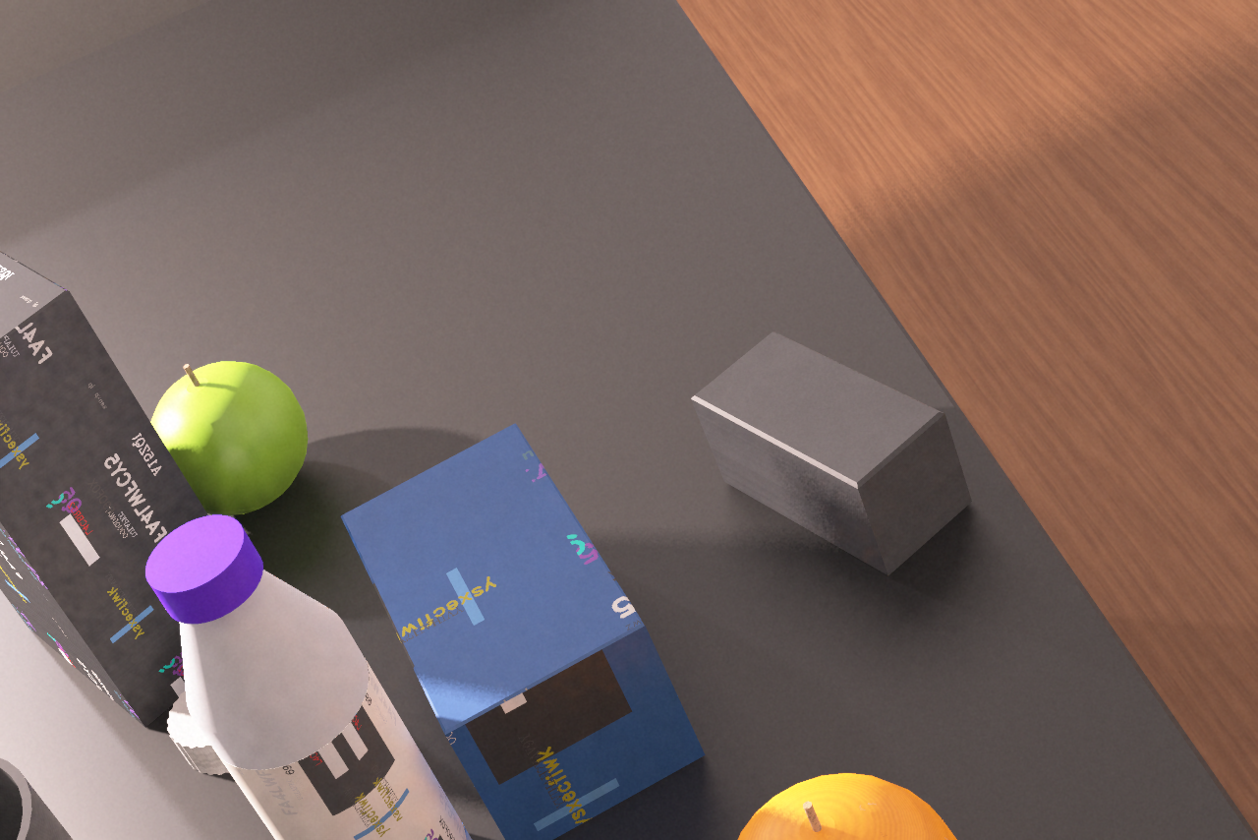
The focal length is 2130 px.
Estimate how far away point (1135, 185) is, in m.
1.989
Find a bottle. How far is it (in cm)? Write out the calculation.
Position in the image: (291, 698)
Edge pixels: (214, 750), (365, 659)
Size in pixels = sqrt((365 - 214)^2 + (750 - 659)^2) = 176 px
Physical size: about 5.0 cm
Depth = focal length * physical size / size in pixels = 2130 * 5.0 / 176 = 60.5 cm
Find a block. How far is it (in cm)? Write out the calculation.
Position in the image: (833, 450)
Edge pixels: (715, 379), (953, 516)
Size in pixels = sqrt((953 - 715)^2 + (516 - 379)^2) = 275 px
Physical size: about 9.9 cm
Depth = focal length * physical size / size in pixels = 2130 * 9.9 / 275 = 76.7 cm
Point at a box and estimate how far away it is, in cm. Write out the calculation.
Position in the image: (522, 639)
Edge pixels: (424, 689), (619, 585)
Size in pixels = sqrt((619 - 424)^2 + (689 - 585)^2) = 221 px
Physical size: about 6.9 cm
Depth = focal length * physical size / size in pixels = 2130 * 6.9 / 221 = 66.5 cm
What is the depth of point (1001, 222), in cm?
201.2
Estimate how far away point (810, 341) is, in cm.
84.0
